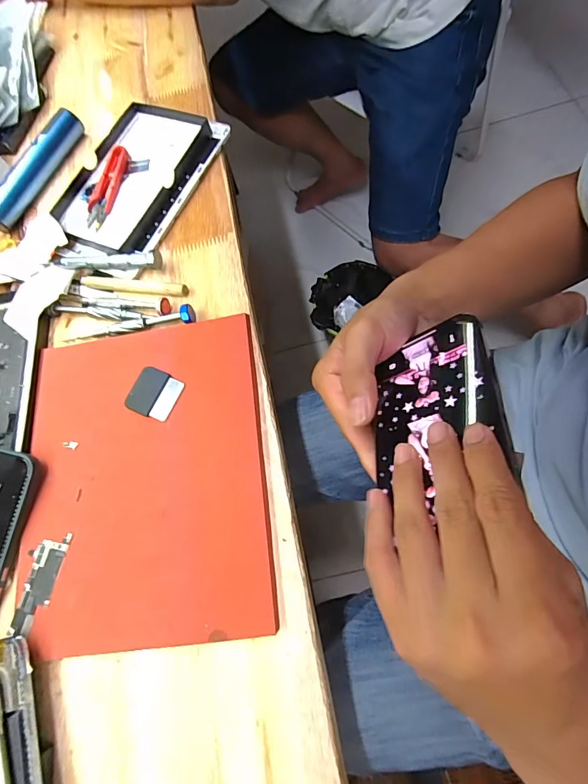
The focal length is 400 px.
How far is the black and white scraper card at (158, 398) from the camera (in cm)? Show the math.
Edge pixels: (165, 372), (141, 415)
True size ≈ 4.2 cm
Size in the image = √((165 − 141)² + (415 − 372)²) = 49 px
Distance from the camera = focal length × true size / size in the image = 400 × 4.2 / 49 = 34.3 cm
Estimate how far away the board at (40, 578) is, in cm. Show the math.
Edge pixels: (53, 541), (19, 637)
True size ≈ 7.6 cm
Size in the image = √((53 − 19)² + (637 − 541)²) = 102 px
Distance from the camera = focal length × true size / size in the image = 400 × 7.6 / 102 = 29.8 cm
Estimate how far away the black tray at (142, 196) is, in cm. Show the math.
Edge pixels: (178, 111), (81, 257)
True size ≈ 18.5 cm
Size in the image = √((178 − 81)² + (257 − 111)²) = 175 px
Distance from the camera = focal length × true size / size in the image = 400 × 18.5 / 175 = 42.3 cm
